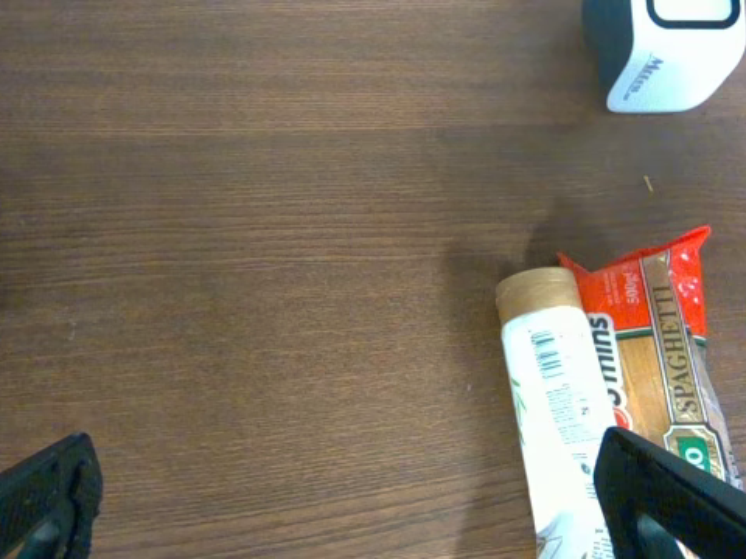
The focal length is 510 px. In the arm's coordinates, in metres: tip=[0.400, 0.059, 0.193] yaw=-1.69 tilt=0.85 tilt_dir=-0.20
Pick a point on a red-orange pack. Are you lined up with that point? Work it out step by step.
Red-orange pack: pixel (641, 294)
Spot straight below the gripper: (318, 477)
Gap right in the picture ~ 0.184 m
Gap up in the picture ~ 0.100 m
Picture right, in the arm's axes = (cos(yaw), sin(yaw)) = (cos(-1.69), sin(-1.69)) = (-0.119, -0.993)
Picture up, in the arm's axes = (-sin(yaw), cos(yaw)) = (0.993, -0.119)
Move = gap right * picture right + gap up * picture up = 0.184 * (-0.119, -0.993) + 0.100 * (0.993, -0.119) = (0.077, -0.195) m
Target = tip + move = (0.400, 0.059) + (0.077, -0.195) = (0.477, -0.136) m
Length of the move = sqrt(0.077**2 + (-0.195)**2) = 0.210 m
Lined up (within 0.02 m)? 0.210 >= 0.02, so no
